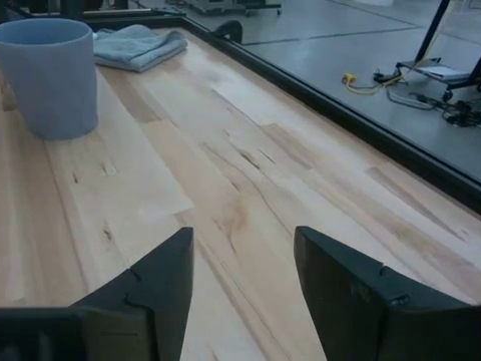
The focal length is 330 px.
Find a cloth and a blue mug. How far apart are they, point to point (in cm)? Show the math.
Cloth: at (137, 46), depth ≈ 53.1 cm
Blue mug: at (45, 74), depth ≈ 28.5 cm
Difference across the image ≈ 13.0 cm
Depth difference = 53.1 − 28.5 = 24.6 cm
Total distance = √(difference across the image² + depth difference²) = √(13.0² + 24.6²) = 27.8 cm
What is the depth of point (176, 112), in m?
0.40
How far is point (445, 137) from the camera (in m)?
2.16
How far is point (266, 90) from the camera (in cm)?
47.3
